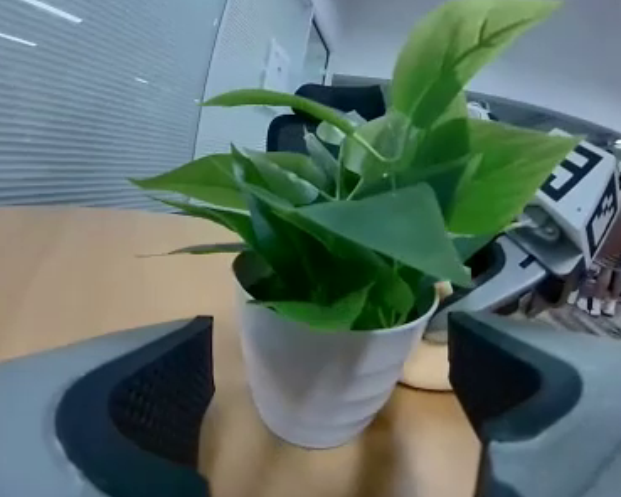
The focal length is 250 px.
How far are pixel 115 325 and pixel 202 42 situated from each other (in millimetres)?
1226

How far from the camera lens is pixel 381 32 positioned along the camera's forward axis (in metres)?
2.387

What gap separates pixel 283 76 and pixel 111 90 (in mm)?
1376

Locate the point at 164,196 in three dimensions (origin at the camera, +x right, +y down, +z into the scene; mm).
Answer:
(-628, -201, 1008)

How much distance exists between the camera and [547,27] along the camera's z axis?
1.555m

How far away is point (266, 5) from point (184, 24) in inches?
30.05

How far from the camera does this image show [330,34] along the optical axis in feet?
7.403

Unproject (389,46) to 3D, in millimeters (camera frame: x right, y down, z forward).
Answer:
(948, -2473, 2413)

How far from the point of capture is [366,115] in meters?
0.780

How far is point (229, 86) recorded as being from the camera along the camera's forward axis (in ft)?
3.809

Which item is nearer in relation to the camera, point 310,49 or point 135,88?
point 135,88

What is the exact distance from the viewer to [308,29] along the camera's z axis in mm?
1775

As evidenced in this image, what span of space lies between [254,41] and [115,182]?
3.757 ft

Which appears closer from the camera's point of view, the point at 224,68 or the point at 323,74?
the point at 224,68

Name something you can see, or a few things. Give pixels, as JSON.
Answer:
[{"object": "white pot", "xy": [322, 368]}]

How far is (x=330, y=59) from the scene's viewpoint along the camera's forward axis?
2.588 m

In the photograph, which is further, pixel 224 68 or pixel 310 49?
pixel 310 49

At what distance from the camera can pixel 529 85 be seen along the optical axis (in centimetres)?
196.4
